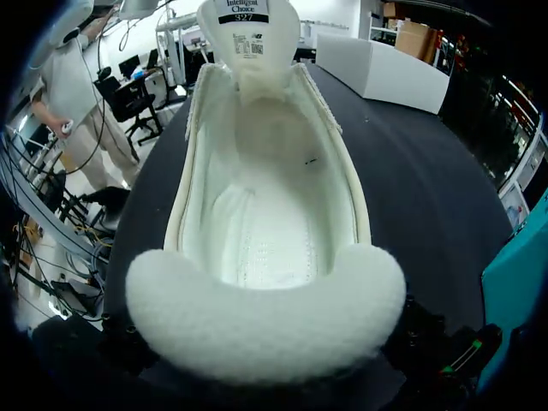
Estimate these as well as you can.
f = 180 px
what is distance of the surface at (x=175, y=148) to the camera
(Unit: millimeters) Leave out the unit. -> 219
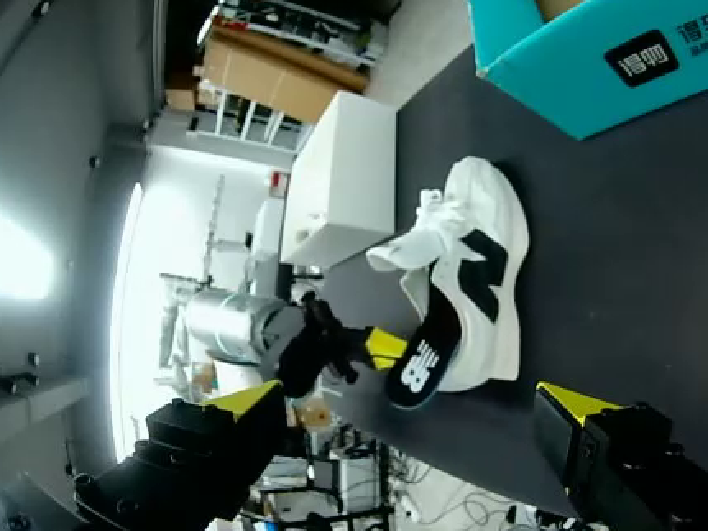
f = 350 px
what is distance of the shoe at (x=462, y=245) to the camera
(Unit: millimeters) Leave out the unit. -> 367
